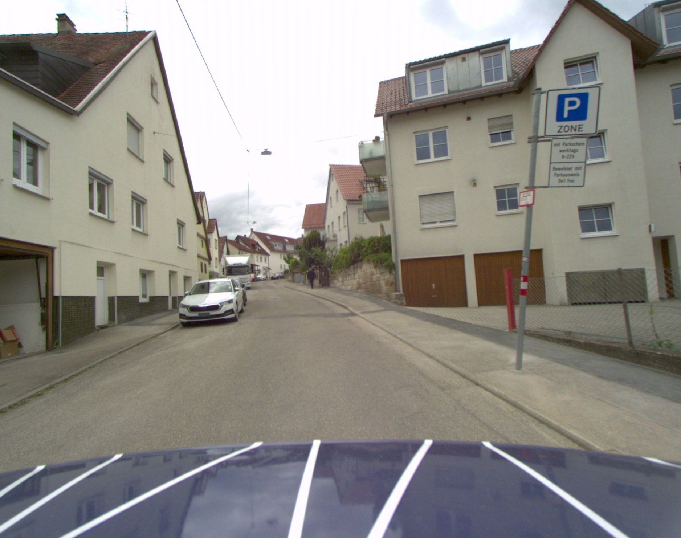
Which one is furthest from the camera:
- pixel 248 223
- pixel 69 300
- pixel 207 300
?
pixel 248 223

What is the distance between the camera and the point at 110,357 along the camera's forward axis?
6.80 metres

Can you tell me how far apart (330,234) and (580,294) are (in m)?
24.7

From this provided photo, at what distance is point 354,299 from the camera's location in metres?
16.0

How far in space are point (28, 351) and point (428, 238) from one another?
13370 millimetres

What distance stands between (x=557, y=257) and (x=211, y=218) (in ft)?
153

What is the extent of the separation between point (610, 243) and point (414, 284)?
6.58 metres

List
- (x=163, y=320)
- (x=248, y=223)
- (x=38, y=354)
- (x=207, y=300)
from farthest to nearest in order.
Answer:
(x=248, y=223) > (x=163, y=320) > (x=207, y=300) > (x=38, y=354)

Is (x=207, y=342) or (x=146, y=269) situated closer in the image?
(x=207, y=342)

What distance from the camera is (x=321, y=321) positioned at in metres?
10.5

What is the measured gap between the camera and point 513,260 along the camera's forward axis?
44.1 feet

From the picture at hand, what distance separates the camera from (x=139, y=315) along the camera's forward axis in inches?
460

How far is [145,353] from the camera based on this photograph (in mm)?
7193

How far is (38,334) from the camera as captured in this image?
754cm

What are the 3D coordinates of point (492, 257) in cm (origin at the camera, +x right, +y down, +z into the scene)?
(595, -42, 1362)

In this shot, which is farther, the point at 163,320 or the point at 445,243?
the point at 445,243

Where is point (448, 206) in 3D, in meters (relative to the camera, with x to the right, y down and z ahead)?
(4.35, -2.53, 13.94)

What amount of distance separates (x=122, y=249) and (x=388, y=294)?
33.7 ft

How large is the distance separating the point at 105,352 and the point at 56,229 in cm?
348

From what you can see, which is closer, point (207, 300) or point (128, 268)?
point (207, 300)

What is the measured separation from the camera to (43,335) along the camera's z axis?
741cm

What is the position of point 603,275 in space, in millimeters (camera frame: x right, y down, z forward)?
(8803, 242, 11809)

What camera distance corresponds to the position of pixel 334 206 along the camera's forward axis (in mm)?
34983
